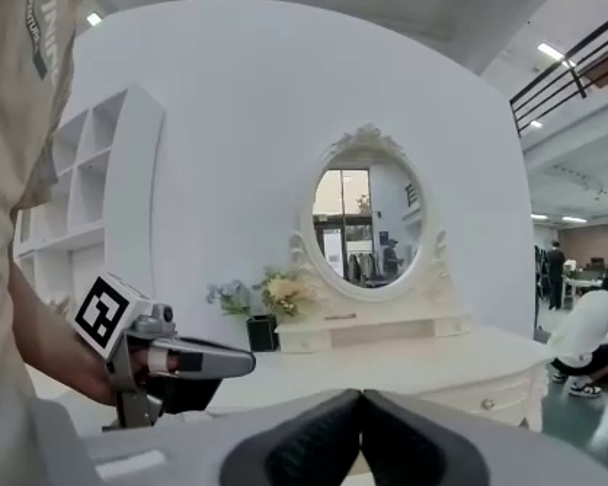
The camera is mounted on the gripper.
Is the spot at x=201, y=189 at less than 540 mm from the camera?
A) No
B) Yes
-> A
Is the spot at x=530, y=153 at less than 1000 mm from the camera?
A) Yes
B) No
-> B
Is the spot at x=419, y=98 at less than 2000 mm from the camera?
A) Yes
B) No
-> A
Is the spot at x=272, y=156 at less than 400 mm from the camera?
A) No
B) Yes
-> A
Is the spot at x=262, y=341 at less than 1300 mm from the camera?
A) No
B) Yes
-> B
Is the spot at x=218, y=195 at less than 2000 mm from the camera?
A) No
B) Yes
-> B
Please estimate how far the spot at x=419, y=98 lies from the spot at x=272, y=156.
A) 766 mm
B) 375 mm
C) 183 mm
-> A
